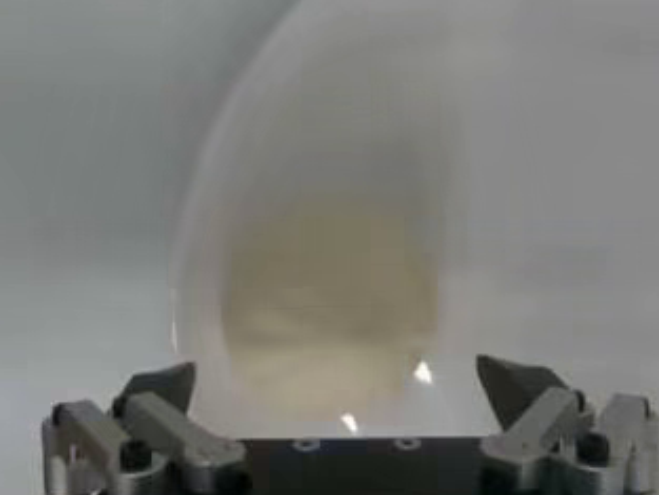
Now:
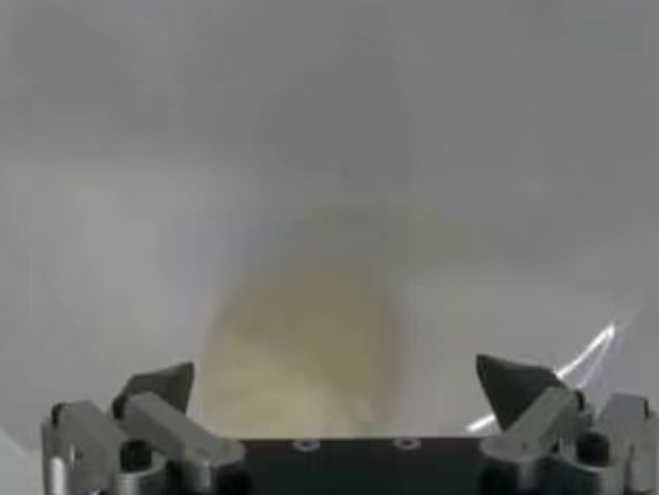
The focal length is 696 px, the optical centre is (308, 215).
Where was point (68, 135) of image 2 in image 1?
[348, 312]
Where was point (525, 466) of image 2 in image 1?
on the gripper
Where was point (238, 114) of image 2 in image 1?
[512, 287]
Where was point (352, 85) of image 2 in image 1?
[627, 254]
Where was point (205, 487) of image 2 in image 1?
on the gripper
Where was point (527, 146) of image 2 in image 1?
out of view
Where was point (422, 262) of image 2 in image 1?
out of view
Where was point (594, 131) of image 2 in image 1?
out of view
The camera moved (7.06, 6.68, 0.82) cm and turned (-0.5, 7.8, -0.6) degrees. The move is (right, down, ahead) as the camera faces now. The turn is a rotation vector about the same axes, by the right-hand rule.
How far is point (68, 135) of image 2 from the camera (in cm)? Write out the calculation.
In image 1: (348, 312)
Lens distortion: small
Without the rotation = (348, 312) rotated by (0.5, -7.8, 0.6) degrees = (252, 306)
Parallax in x = 252 - 68 = 184 px
Pixels from centre = 252 - 308 = -56 px
Depth = (focal length * move right - pixels from centre * move ahead) / parallax = (696 * 7.06 - (-56) * 0.82) / 184 = (4913.76 - (-45.92)) / 184 = 4959.68 / 184 = 27.0 cm
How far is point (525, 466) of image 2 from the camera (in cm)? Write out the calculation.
In image 1: it moves with the camera, so can't triangulate
Estimated depth ~ 14.8 cm
